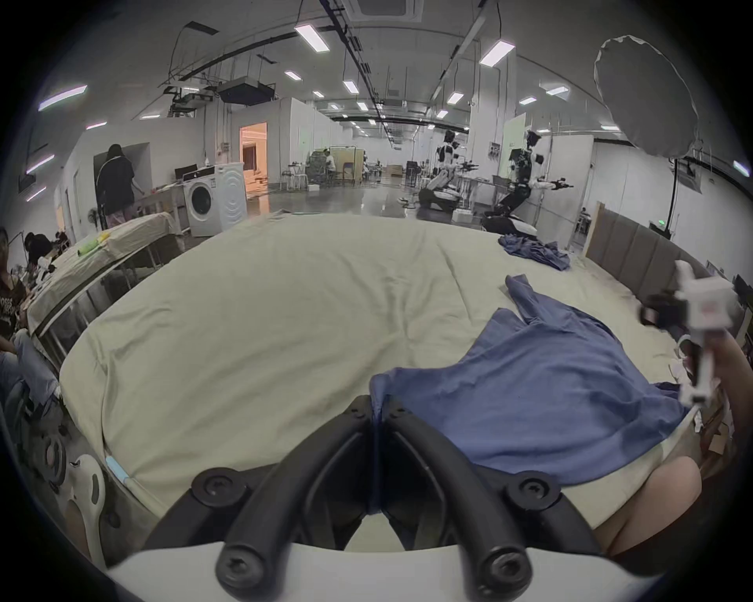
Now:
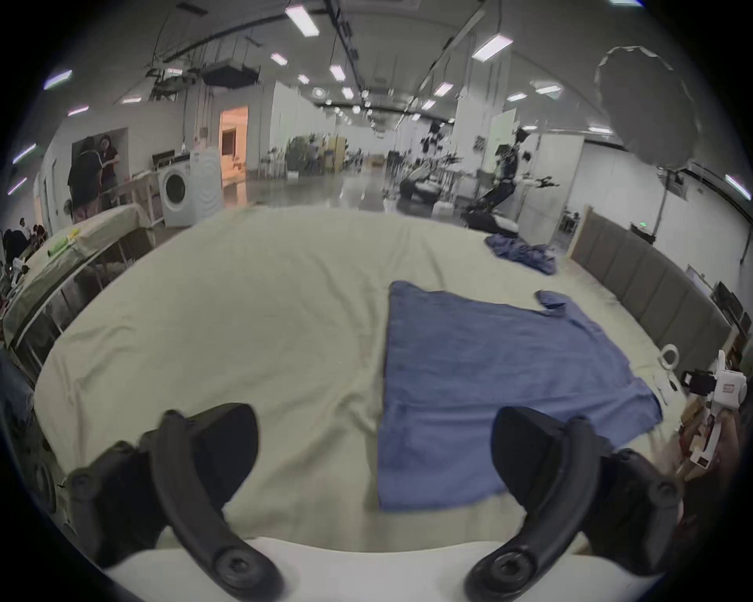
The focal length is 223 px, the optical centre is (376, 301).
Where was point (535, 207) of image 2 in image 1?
[552, 210]
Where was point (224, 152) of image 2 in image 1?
[245, 166]
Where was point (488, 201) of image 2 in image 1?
[505, 206]
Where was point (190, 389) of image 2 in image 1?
[225, 356]
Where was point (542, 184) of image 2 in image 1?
[557, 185]
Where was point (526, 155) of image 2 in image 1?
[539, 158]
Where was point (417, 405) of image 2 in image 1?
[428, 369]
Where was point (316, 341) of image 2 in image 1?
[340, 318]
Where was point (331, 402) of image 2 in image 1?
[352, 364]
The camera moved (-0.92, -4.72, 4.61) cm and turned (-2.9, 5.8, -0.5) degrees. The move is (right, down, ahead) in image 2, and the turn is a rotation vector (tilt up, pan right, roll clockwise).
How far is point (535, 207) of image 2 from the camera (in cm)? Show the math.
In image 1: (552, 210)
Lens distortion: too large to triangulate
Depth ≈ 257.0 cm
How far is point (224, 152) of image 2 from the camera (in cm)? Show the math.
In image 1: (245, 166)
Lens distortion: too large to triangulate
Depth ≈ 501.7 cm
